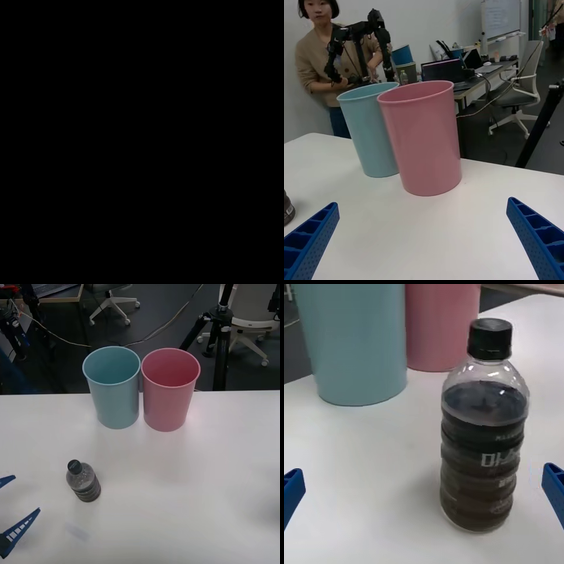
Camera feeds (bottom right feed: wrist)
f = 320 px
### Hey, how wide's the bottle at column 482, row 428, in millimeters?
Looks like 63 millimetres.

